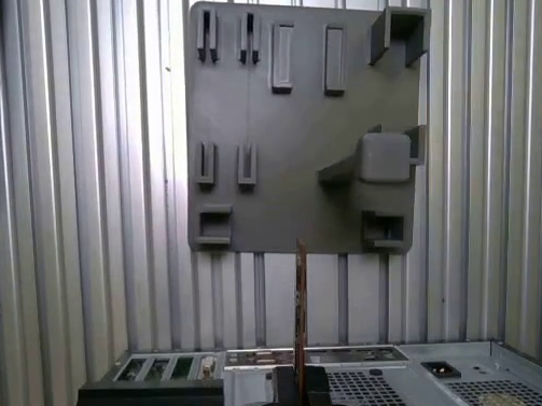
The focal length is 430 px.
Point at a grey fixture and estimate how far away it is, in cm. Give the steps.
Pixel: (295, 129)
Opposite edges: (187, 126), (425, 131)
Size in the image = √((425 − 187)² + (131 − 126)²) = 238 px
True size ≈ 20.1 cm
Depth = focal length × true size ÷ size in the image = 430 × 20.1 ÷ 238 = 36.3 cm
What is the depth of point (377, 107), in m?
0.379
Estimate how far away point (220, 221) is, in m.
0.367
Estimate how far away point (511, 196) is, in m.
0.402
